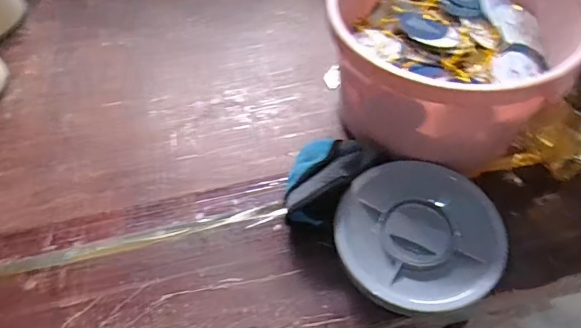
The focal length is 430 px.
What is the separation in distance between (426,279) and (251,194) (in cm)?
18.5

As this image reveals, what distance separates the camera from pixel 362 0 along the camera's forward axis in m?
0.465

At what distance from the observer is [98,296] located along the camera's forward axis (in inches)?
15.33

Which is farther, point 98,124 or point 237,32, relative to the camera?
point 237,32

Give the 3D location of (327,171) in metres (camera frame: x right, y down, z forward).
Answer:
(0.034, 0.007, 0.395)

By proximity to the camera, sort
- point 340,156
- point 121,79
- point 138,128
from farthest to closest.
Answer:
1. point 121,79
2. point 138,128
3. point 340,156

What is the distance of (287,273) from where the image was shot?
391 millimetres

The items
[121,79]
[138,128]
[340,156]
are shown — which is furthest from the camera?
[121,79]

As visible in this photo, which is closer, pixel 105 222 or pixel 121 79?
pixel 105 222

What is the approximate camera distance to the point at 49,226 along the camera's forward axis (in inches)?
17.20

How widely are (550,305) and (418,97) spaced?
293 mm

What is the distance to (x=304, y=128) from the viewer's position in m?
0.484

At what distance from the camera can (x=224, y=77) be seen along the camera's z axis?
1.771ft

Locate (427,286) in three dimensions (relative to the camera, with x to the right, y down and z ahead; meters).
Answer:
(0.110, 0.099, 0.347)

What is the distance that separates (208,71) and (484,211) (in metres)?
0.358

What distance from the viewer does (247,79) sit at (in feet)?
1.758

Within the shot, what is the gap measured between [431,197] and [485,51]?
0.483 feet

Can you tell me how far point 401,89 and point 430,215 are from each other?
0.115 metres

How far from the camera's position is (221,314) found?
0.374 meters

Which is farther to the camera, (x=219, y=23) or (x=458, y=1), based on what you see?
(x=219, y=23)

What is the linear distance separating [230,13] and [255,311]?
1.368ft

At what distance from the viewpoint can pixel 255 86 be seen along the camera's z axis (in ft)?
1.732

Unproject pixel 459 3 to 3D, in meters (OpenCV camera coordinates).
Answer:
(0.169, -0.161, 0.433)
